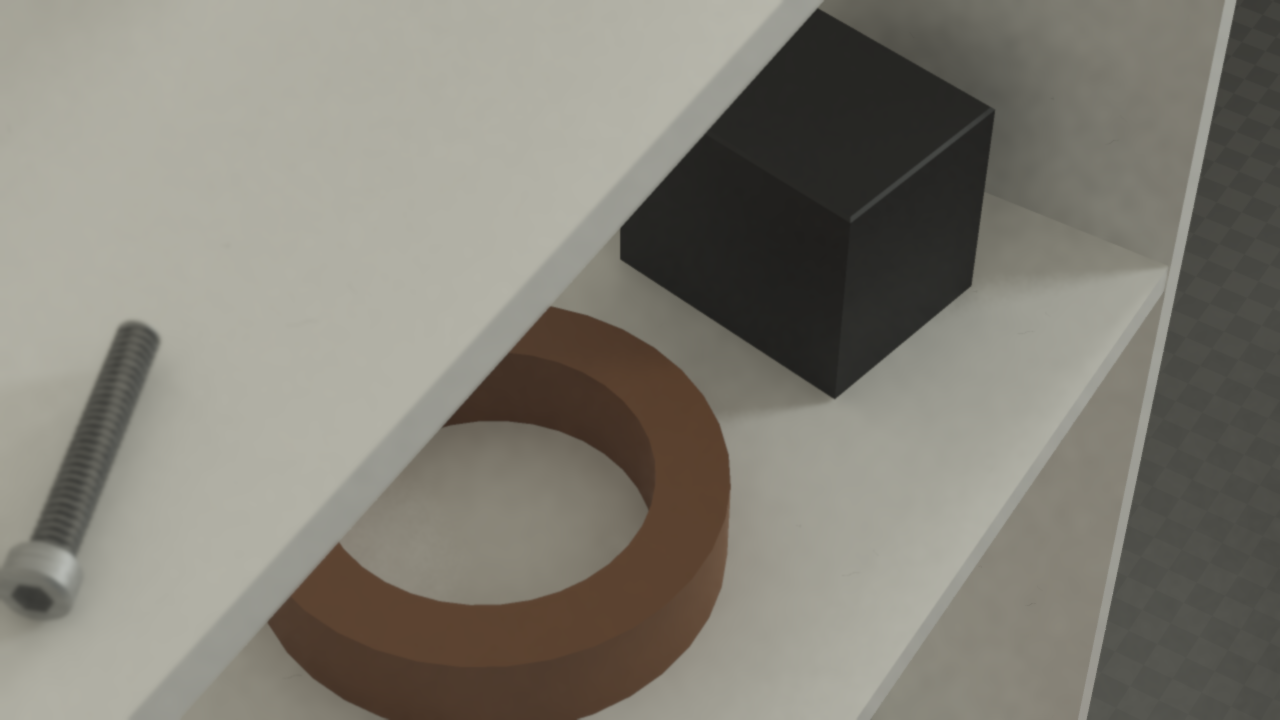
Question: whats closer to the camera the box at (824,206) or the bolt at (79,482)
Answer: The bolt.

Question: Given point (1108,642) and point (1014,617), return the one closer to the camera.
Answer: Point (1014,617).

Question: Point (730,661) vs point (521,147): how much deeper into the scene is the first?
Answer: 24.0 cm.

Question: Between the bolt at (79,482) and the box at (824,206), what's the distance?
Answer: 33.1 cm.

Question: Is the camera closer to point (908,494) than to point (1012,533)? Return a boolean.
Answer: True

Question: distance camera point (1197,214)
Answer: 230.9 cm.

